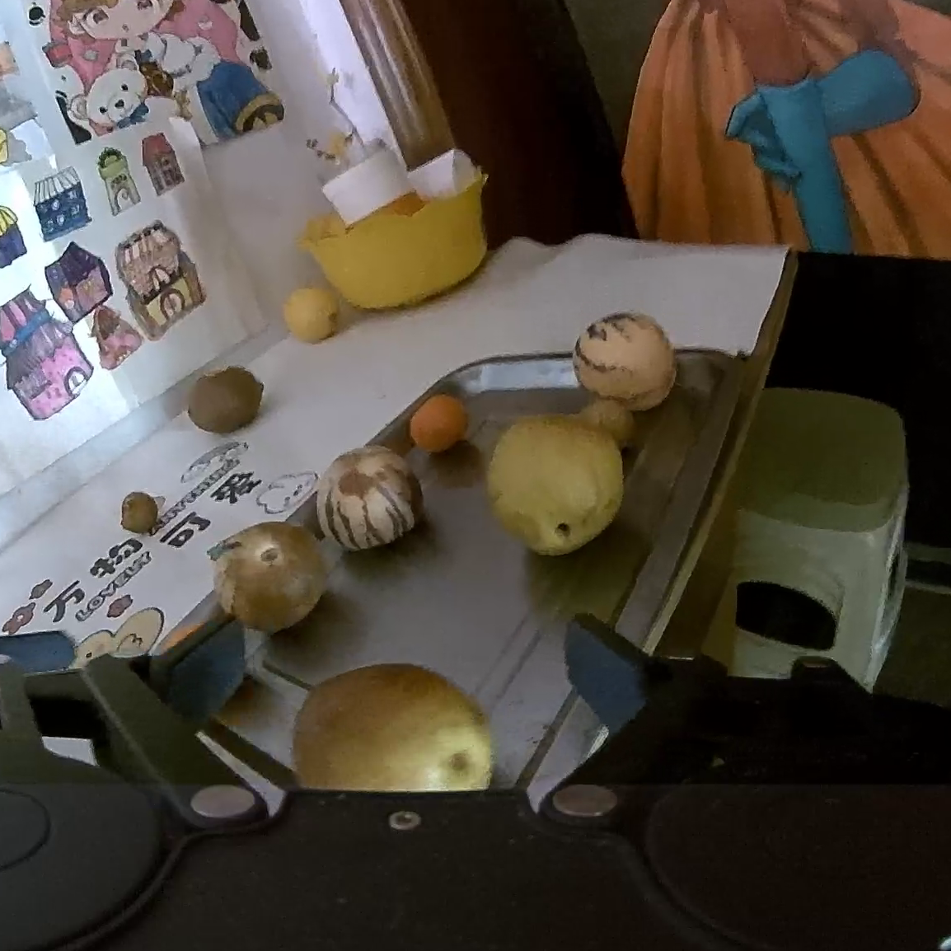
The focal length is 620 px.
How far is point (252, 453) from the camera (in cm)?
45.0
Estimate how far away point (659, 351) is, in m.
0.283
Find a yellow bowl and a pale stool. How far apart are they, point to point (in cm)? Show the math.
Yellow bowl: pixel (381, 263), depth ≈ 55.3 cm
Pale stool: pixel (817, 583), depth ≈ 57.2 cm
Gap across the image ≈ 57.8 cm
Depth gap = 57.2 - 55.3 = 1.9 cm
Distance = sqrt(gap across the image^2 + depth gap^2) = sqrt(57.8^2 + 1.9^2) = 57.8 cm
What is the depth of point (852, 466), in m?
0.550
